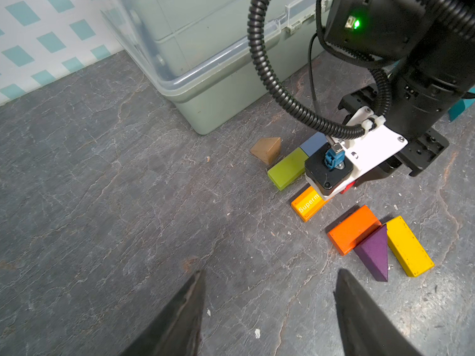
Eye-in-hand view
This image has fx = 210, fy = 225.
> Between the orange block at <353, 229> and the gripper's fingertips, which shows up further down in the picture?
the gripper's fingertips
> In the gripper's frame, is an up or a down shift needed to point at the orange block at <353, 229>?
down
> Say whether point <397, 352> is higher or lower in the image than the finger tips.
lower
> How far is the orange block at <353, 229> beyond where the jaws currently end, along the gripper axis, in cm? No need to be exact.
13 centimetres
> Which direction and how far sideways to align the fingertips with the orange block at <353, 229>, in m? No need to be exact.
right: 0.10 metres
